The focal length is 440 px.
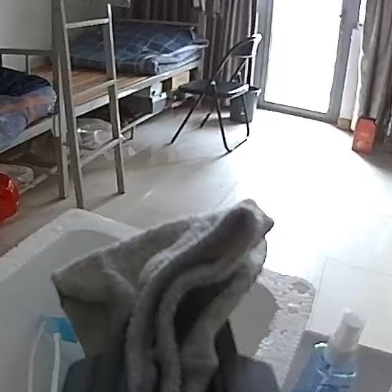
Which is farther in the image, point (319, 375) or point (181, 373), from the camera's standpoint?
point (319, 375)

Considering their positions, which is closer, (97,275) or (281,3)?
(97,275)

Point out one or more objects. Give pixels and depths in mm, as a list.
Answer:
- small blue bottle [331,360]: 280 mm
- grey cloth [183,297]: 105 mm

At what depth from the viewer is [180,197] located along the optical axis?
2285mm

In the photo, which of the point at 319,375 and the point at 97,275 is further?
the point at 319,375

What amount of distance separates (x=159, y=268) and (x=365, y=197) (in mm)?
2595

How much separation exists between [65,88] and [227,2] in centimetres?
221.1

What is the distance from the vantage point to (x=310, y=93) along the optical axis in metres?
3.69

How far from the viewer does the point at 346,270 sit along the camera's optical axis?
1.83 metres

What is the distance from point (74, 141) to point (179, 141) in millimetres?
1291

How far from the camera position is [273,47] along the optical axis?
364.2 cm

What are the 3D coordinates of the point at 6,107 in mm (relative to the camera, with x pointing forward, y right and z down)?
(1601, -750, -362)

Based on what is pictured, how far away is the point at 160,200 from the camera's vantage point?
2.23 meters

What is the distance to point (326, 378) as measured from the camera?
0.28 metres

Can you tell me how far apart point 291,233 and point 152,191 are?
2.490ft

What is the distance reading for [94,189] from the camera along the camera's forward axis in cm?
226.2

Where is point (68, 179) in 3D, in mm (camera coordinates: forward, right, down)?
(2311, -694, -94)

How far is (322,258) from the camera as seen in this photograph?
1903 mm
